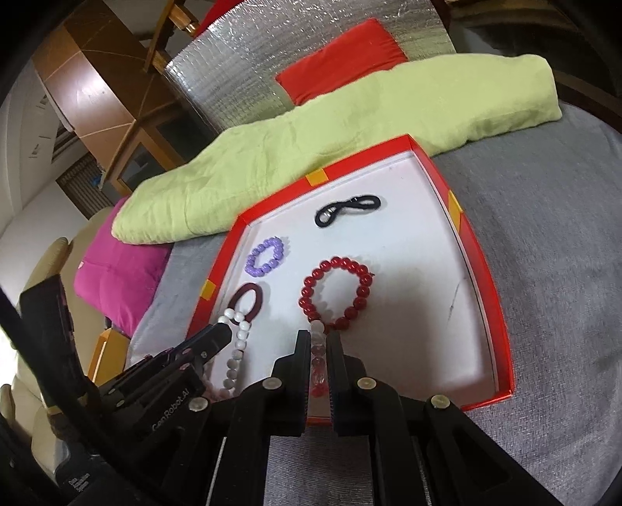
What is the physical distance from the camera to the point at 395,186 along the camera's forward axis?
223 mm

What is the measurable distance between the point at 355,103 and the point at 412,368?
334 mm

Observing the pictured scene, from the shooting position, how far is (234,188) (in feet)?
1.049

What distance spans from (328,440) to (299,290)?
4.92 inches

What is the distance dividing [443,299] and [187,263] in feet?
1.460

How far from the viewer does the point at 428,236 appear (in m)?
0.168

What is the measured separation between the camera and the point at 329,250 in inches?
8.56

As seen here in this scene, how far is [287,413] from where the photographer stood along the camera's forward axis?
7.1 cm

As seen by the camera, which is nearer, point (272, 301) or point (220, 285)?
point (272, 301)

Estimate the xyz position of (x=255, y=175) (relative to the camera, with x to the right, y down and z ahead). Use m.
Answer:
(-0.085, -0.140, 0.313)

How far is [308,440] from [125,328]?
20.07 inches

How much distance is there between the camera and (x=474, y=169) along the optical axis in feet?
0.620

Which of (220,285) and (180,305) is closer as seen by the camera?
(220,285)

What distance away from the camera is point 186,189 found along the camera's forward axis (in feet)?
1.169

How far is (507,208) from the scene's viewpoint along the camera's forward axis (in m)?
0.144

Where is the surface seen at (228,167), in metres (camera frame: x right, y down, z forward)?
(-0.141, -0.172, 0.341)

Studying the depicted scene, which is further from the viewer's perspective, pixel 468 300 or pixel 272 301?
pixel 272 301
